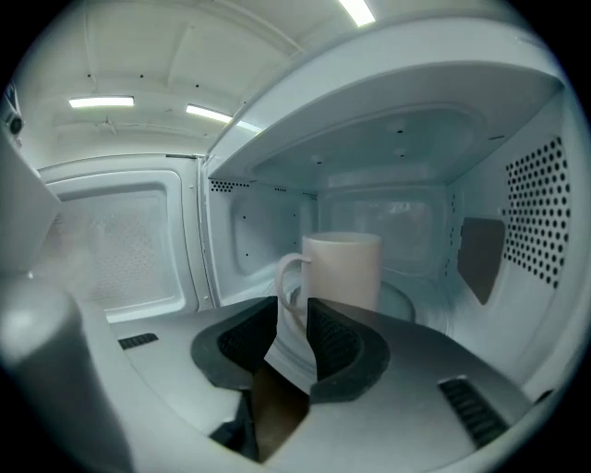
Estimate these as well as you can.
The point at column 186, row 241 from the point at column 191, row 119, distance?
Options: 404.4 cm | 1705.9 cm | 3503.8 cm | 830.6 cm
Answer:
404.4 cm
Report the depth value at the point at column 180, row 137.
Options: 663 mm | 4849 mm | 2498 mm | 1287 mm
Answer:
2498 mm
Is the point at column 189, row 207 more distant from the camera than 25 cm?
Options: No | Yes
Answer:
No
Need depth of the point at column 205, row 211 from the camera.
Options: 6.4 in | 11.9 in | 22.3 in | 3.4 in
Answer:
6.4 in
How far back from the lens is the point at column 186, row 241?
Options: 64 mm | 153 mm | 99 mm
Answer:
153 mm
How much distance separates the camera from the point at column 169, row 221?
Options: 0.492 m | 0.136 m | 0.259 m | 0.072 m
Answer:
0.136 m
